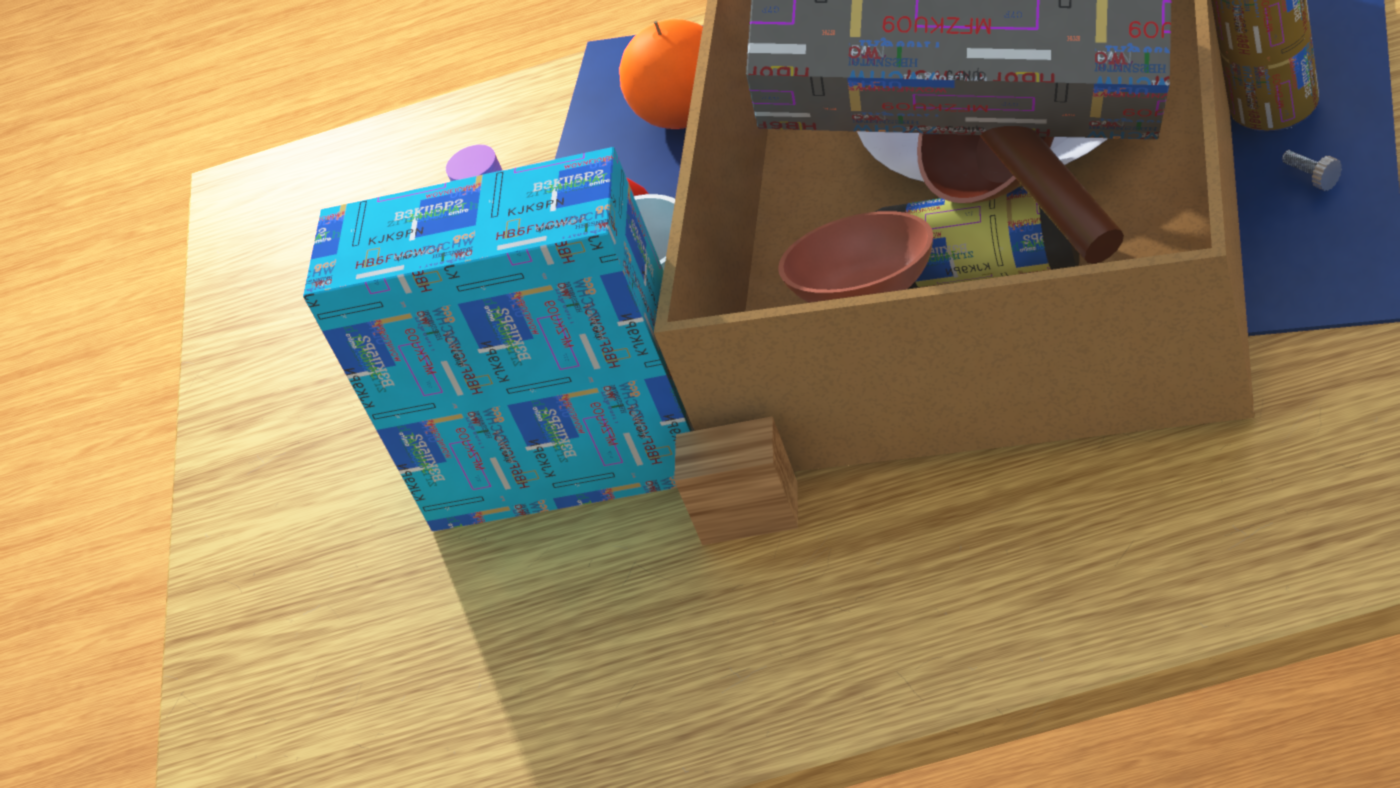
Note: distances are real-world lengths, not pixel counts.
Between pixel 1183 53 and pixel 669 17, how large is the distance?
4.399 ft

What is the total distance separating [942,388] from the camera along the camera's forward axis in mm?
1275

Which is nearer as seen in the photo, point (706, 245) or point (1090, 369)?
point (1090, 369)

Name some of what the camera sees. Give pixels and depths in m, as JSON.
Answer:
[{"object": "bolt", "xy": [1318, 170], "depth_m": 1.361}]

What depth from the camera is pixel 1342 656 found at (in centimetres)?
189.3

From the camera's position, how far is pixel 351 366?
1292 millimetres

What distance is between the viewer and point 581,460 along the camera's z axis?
52.80 inches

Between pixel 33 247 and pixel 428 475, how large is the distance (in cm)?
159.8

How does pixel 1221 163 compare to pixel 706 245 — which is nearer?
pixel 1221 163

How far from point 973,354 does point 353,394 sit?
0.434m

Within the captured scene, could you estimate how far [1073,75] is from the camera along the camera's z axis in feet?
4.111

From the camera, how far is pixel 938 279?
4.528 feet

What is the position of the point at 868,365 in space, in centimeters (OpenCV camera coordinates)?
(9.0, -1.5, 126.8)

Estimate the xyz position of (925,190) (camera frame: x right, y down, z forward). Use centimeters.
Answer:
(13.9, -12.5, 146.6)

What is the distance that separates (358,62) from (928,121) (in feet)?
5.500

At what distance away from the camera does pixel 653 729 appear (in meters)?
1.239

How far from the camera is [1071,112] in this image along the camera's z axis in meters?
1.290
